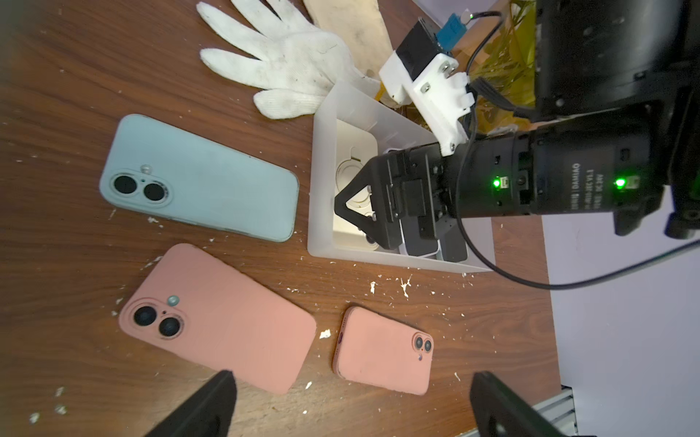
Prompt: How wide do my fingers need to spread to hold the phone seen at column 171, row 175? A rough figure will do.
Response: ~7cm

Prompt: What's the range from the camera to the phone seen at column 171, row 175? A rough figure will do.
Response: ~21cm

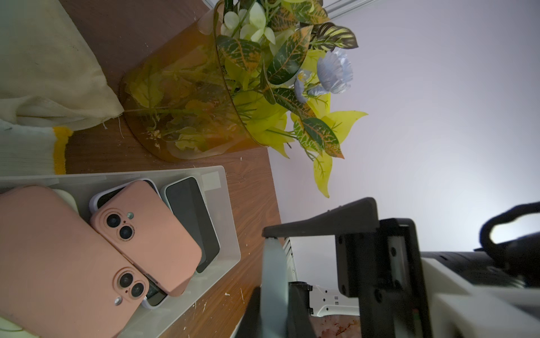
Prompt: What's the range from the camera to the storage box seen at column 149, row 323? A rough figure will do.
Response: ~24cm

